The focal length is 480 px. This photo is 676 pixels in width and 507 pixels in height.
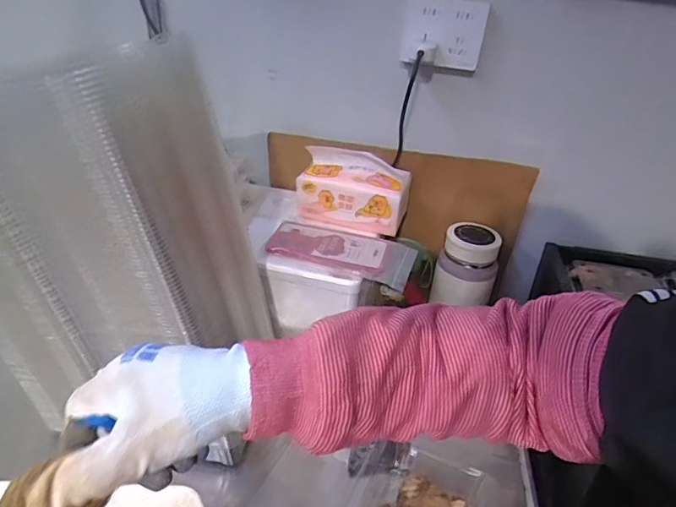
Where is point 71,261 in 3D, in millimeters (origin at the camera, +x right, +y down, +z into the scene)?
(-238, 7, 428)

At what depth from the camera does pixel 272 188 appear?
0.86 m

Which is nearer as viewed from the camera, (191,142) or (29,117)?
(29,117)

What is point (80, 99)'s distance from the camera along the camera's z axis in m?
0.34

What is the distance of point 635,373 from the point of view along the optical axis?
239mm

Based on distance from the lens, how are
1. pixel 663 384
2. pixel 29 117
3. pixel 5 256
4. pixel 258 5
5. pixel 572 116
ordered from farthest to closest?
pixel 572 116
pixel 258 5
pixel 5 256
pixel 29 117
pixel 663 384

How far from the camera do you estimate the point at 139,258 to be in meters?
0.41

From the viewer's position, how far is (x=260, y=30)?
2.555ft

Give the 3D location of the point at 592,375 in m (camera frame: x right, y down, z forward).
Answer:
(0.150, 0.072, 0.282)

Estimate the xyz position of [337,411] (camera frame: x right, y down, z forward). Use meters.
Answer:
(0.000, 0.096, 0.290)

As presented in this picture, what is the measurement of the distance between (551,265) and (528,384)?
1.715 feet

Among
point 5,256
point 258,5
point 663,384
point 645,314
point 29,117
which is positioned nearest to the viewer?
point 663,384

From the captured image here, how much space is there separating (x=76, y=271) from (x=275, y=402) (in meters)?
0.26

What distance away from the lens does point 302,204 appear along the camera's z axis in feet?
2.45

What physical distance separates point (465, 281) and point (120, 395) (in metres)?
0.58

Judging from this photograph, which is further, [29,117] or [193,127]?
[193,127]

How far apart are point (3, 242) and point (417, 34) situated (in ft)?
1.82

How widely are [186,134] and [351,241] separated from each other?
0.30 meters

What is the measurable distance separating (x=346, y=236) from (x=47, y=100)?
16.82 inches

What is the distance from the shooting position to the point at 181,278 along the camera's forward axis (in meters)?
0.44

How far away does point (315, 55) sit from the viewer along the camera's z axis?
771 millimetres

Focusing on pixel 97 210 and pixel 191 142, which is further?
pixel 191 142

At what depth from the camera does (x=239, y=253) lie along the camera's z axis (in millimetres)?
578
